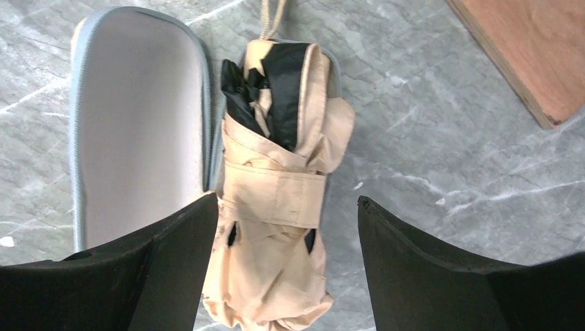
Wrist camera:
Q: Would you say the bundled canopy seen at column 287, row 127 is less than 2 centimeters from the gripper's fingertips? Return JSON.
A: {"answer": false}
